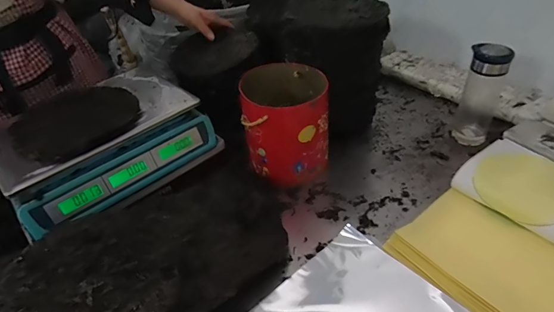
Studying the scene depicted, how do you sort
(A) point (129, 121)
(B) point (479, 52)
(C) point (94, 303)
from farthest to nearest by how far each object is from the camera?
(B) point (479, 52) > (A) point (129, 121) > (C) point (94, 303)

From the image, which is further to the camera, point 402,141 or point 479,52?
point 402,141

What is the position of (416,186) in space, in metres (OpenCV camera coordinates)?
(0.261, 0.057, 0.674)

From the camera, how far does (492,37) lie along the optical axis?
38.50 inches

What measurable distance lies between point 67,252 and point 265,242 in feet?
0.872

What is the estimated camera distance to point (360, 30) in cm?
62.3

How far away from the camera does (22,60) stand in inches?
28.06

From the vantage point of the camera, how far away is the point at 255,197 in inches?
24.24

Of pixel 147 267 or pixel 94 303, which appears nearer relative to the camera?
pixel 94 303

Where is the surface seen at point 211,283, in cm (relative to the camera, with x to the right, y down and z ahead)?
(-8.7, 16.8, 47.3)

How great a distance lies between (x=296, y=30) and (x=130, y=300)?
0.520 m

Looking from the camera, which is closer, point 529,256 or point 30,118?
point 529,256

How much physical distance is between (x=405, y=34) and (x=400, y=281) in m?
0.849

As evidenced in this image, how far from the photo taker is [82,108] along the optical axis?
64.1cm

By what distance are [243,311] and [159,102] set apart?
38.4 centimetres

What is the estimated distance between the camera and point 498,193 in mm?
577

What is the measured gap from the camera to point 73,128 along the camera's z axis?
595 millimetres

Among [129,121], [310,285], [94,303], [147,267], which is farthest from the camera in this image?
[129,121]

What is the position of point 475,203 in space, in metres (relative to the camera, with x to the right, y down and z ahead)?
(0.340, 0.081, 0.618)

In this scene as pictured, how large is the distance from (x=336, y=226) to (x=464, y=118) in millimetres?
416

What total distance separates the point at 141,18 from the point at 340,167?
605mm

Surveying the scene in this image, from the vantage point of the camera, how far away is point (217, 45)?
0.845 meters

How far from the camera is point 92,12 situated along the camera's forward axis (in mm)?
1346
